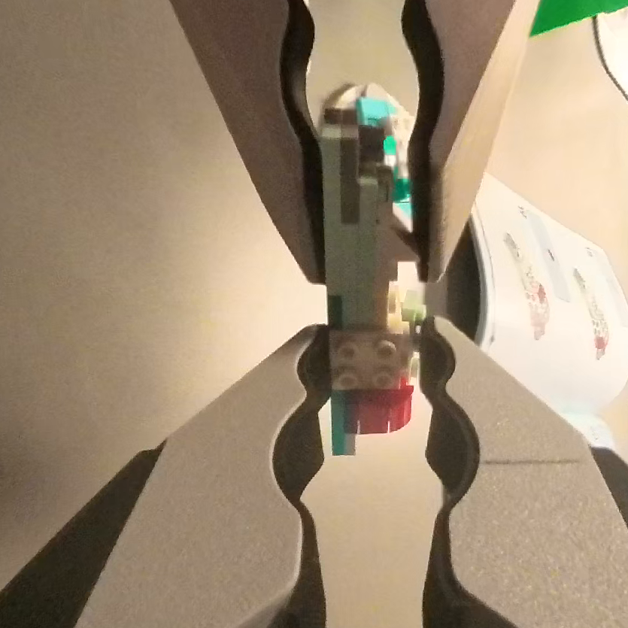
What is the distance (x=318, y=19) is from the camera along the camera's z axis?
0.244 m

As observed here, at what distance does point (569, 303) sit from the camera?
317mm

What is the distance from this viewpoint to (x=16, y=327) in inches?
6.06

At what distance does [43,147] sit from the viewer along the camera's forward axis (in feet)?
0.546

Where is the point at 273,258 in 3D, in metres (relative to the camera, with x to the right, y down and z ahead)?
(-0.011, -0.017, 0.212)

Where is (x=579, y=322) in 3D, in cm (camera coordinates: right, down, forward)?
(14.9, 0.6, 32.1)

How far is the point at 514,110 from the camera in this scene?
348 mm

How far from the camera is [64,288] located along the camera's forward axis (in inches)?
6.43

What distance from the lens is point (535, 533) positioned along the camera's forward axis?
0.074 m

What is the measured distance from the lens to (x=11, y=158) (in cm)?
16.0

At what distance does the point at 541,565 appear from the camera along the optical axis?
6.9 cm
